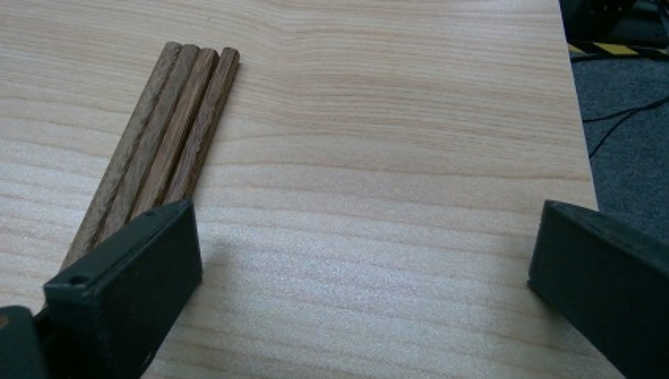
The surface at (175, 179) sits 104 mm from the camera.
The distance between the lens and the surface at (316, 35) is 140 mm.
Looking at the surface at (482, 346) and the surface at (333, 136), what sits nearer the lens is the surface at (482, 346).
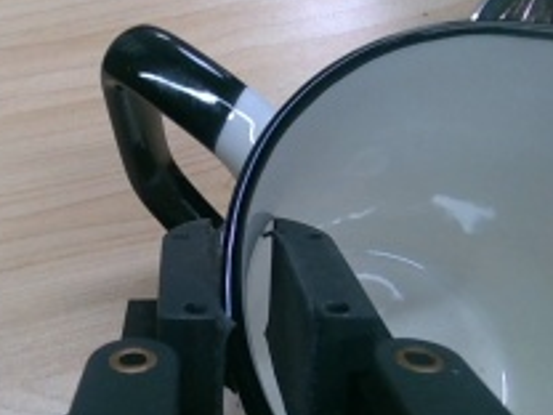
The surface at (91, 285) sits 174 mm from the camera.
The distance between the lens and the surface at (136, 1) is 248 mm.
Looking at the surface at (73, 1) and the surface at (461, 3), what sits nearer the lens is the surface at (73, 1).
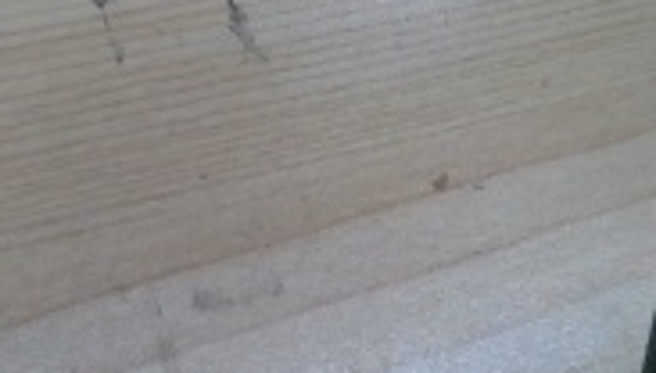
The surface at (331, 141) sits 124 mm from the camera.
The distance between the lens and the surface at (130, 141) is 118 mm.
